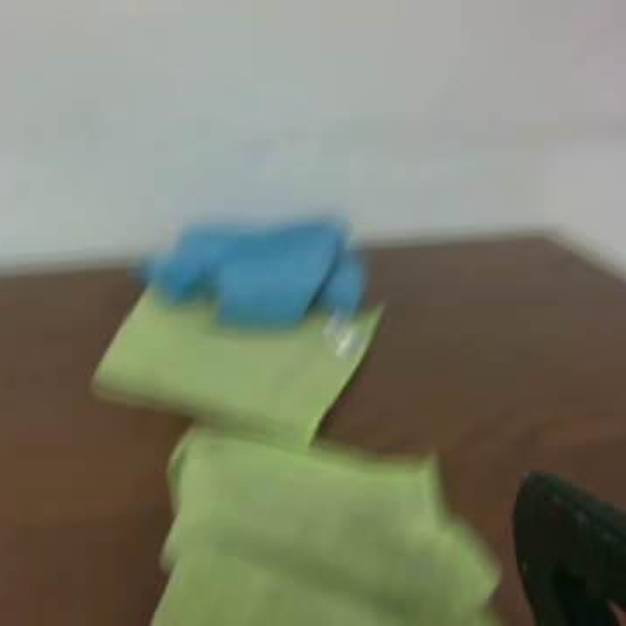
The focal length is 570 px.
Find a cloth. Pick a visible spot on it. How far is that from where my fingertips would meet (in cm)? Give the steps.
Where the fingertips would meet: at (231, 517), depth ≈ 9.5 cm
Cloth: at (317, 539), depth ≈ 28.0 cm
Ahead = object depth − fingertip depth = 28.0 − 9.5 = 18.5 cm
Right of the fingertips ≈ 4.2 cm
Down from the fingertips ≈ 7.9 cm
Distance = √(ahead² + right² + down²) = √(18.5² + 4.2² + 7.9²) = 20.5 cm
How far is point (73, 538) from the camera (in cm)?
30.9
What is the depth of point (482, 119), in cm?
63.0
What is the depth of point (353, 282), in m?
0.527
